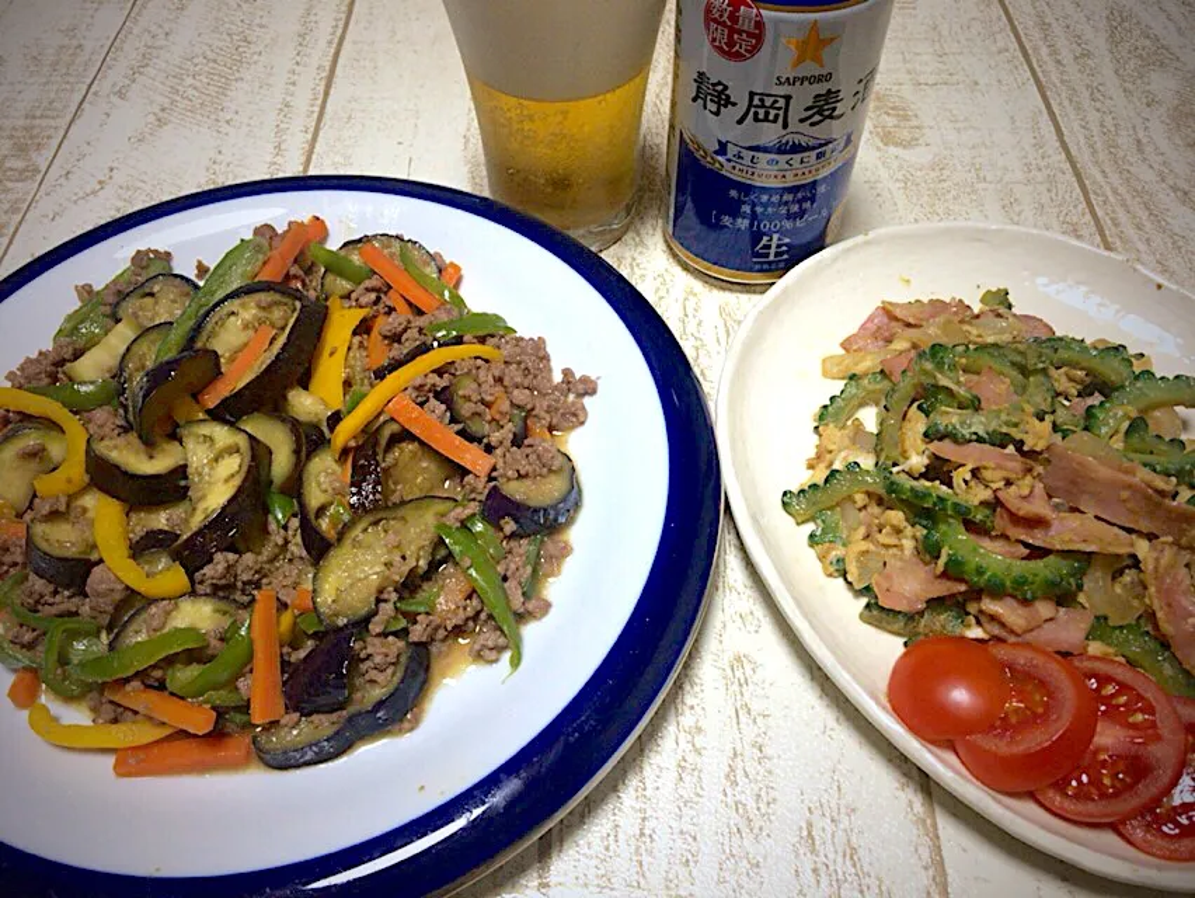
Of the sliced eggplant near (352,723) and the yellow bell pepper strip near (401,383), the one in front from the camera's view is the sliced eggplant.
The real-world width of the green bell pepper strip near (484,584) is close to 0.9 centimeters.
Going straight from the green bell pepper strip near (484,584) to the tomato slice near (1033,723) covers 16.9 centimeters.
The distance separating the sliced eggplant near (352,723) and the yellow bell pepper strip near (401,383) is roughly 11.7 centimeters.
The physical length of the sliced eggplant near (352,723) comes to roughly 5.7 centimeters.
